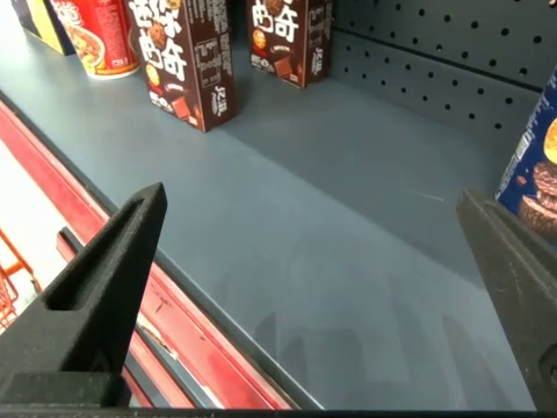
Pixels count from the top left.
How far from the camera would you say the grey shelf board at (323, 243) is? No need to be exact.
The distance between the lens and the grey shelf board at (323, 243) is 24 cm.
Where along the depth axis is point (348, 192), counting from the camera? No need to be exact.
Point (348, 192) has a depth from the camera of 28 cm.
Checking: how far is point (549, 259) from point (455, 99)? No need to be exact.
Measured in 3D, the distance from point (549, 259) to point (455, 99) is 27 cm.
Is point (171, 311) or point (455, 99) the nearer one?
Of point (171, 311) and point (455, 99), nearest the camera position is point (171, 311).
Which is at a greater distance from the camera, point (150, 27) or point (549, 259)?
Depth comparison of point (150, 27) and point (549, 259): the farther is point (150, 27).
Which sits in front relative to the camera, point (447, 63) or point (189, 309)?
Of point (189, 309) and point (447, 63), the one nearer the lens is point (189, 309).
